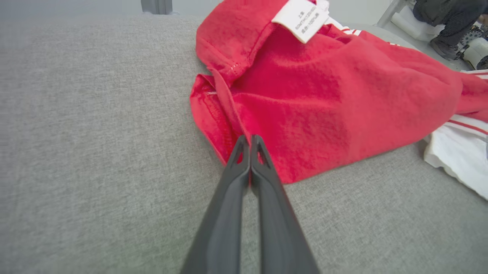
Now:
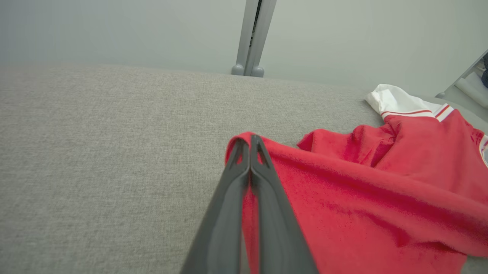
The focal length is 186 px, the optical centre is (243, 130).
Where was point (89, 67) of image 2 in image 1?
out of view
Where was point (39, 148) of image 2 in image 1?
out of view
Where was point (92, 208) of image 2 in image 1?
out of view
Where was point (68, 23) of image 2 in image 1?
out of view
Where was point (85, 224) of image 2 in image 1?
out of view
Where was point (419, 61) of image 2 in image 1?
out of view
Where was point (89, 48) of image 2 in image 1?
out of view
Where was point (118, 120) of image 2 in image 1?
out of view
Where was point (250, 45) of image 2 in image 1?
out of view
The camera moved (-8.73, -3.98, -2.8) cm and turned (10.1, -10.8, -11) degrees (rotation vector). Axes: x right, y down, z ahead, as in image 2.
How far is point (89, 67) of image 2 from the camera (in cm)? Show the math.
Same point in image 1: out of view, so can't triangulate
Depth: about 24.8 cm
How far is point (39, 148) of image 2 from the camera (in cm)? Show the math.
Same point in image 1: out of view, so can't triangulate
Depth: about 15.0 cm
